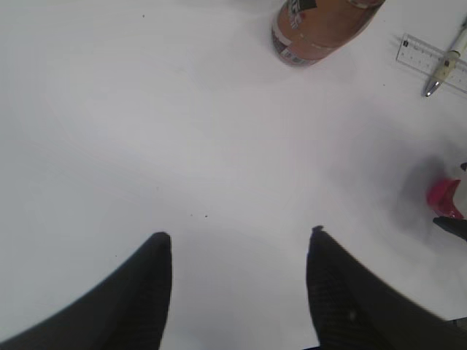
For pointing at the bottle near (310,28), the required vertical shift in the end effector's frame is up.
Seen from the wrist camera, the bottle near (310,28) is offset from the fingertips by 5 centimetres to the right.
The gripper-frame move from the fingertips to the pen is 21 centimetres to the right, 3 centimetres up and 27 centimetres forward.
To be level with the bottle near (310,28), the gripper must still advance 18 centimetres.
